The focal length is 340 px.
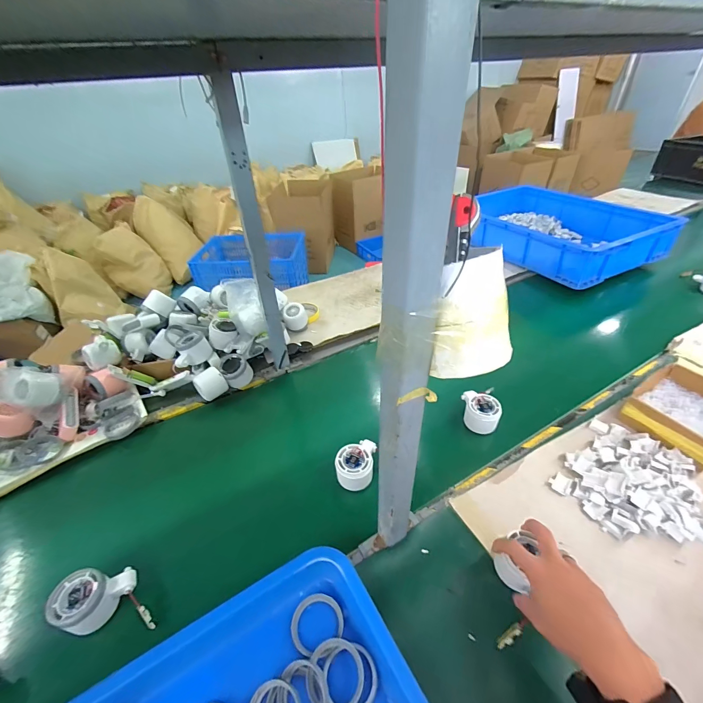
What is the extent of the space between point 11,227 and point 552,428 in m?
2.56

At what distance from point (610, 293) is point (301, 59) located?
1176 mm

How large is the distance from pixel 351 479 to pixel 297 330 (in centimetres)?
43.3

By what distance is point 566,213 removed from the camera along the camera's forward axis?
1325 millimetres

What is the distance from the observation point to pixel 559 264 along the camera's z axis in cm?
98.1

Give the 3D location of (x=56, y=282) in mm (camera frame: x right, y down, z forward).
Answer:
(-1659, -390, 1920)

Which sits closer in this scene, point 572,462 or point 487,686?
point 487,686

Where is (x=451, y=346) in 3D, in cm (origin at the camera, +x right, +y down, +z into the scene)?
(7.6, -0.4, 26.1)

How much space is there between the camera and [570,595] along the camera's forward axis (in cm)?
33.4

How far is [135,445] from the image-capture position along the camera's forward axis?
25.04 inches

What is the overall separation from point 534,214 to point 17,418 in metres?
1.66

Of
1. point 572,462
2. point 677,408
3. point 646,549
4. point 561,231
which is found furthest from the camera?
point 561,231

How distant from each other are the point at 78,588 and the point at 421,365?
497 millimetres

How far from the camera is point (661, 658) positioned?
378 mm

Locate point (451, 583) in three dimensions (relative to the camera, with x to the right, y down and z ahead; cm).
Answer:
(12.8, 29.9, 44.0)

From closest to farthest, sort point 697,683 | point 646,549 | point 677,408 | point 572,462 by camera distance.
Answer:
point 697,683 → point 646,549 → point 572,462 → point 677,408

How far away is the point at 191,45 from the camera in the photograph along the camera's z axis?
409 mm

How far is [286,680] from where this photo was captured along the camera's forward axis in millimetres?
364

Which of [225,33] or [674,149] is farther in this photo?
[674,149]

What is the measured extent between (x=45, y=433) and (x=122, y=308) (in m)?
1.73

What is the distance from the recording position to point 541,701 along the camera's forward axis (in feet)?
1.17

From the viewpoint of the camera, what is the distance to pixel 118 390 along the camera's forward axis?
693 mm
